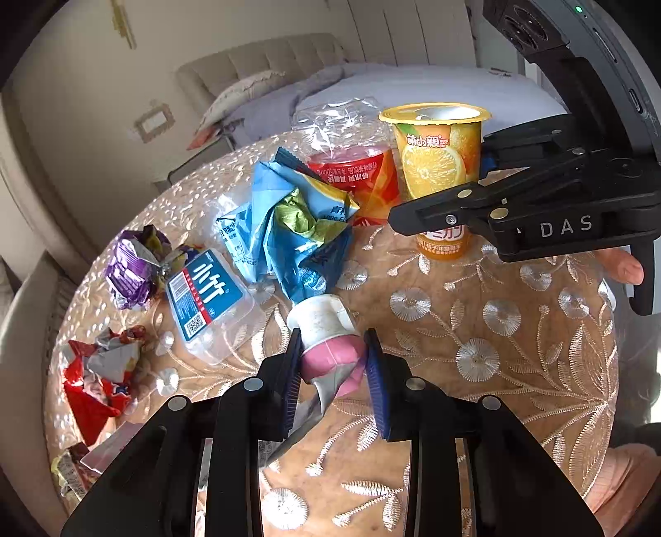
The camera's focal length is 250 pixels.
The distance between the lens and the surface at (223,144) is 131.3 cm.
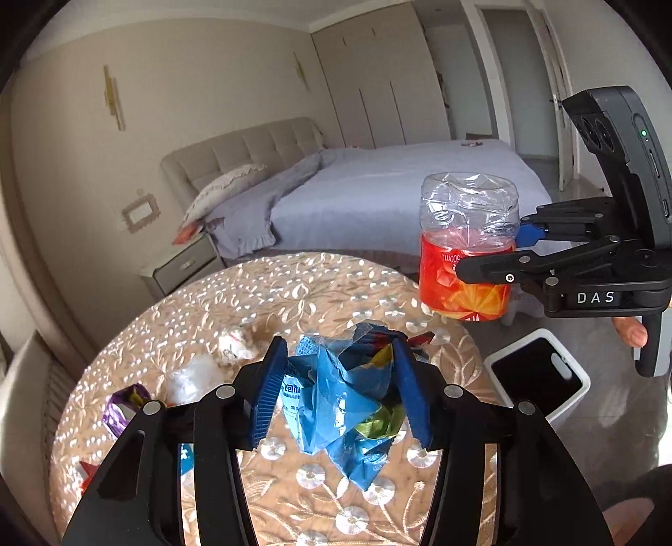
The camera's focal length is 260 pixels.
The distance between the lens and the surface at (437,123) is 257.9 cm.
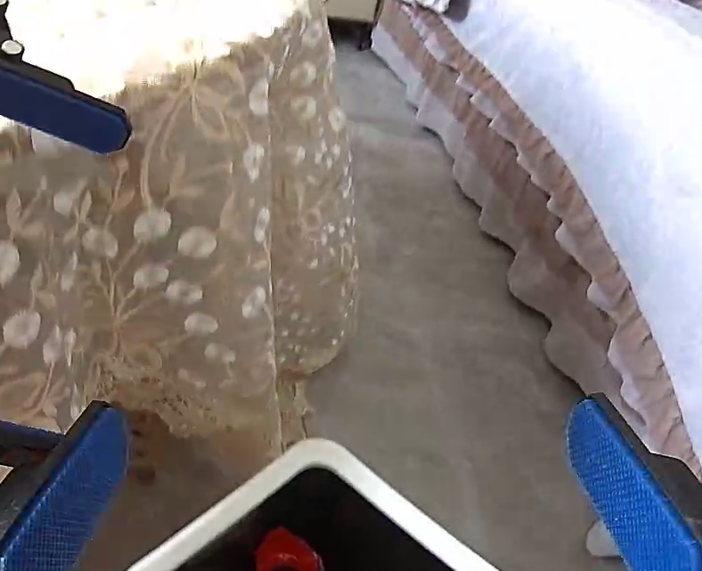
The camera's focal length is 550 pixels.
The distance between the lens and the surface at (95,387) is 39.5 cm.
